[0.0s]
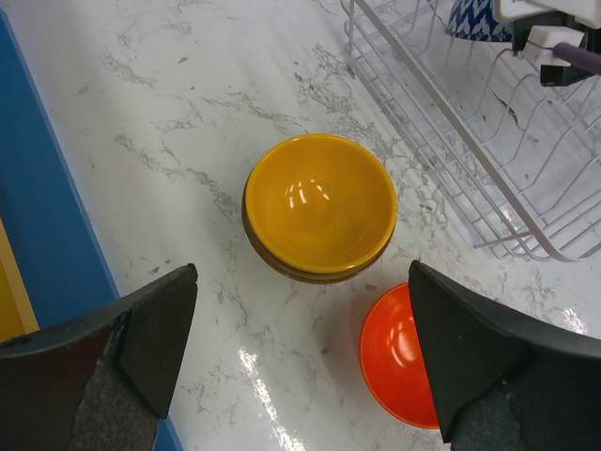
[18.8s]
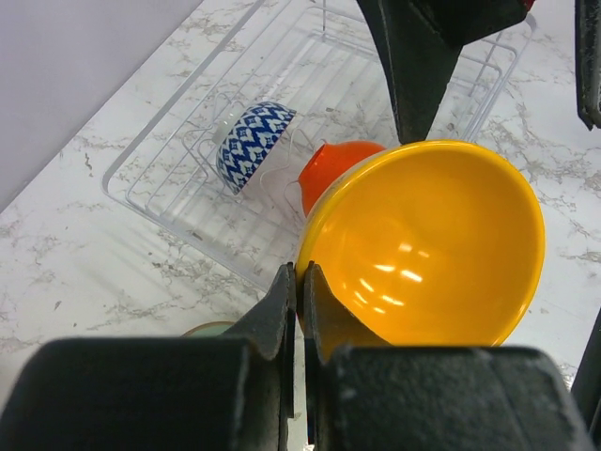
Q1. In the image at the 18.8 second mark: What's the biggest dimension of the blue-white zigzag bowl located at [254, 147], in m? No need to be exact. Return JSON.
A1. {"answer_m": 0.10}

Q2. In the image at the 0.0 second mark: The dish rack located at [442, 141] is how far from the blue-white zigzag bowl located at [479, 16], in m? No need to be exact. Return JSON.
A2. {"answer_m": 0.12}

